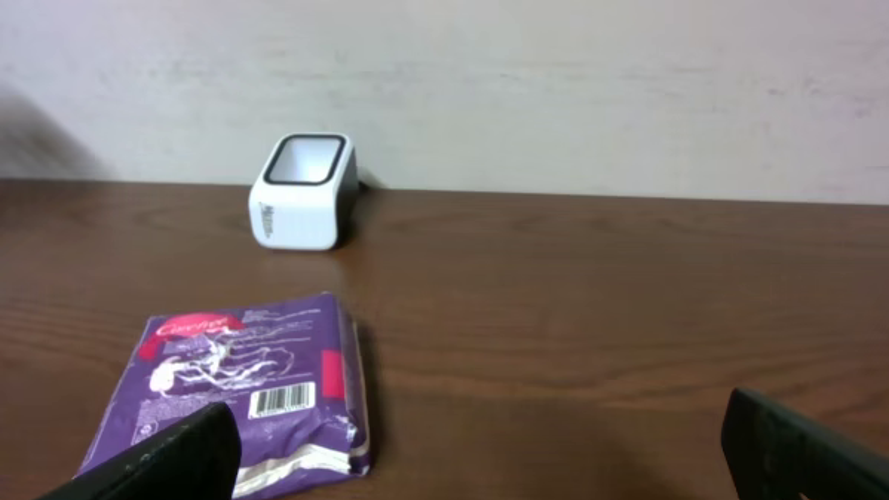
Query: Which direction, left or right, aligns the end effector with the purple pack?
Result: left
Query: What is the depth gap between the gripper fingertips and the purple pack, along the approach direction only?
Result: 5.9 in
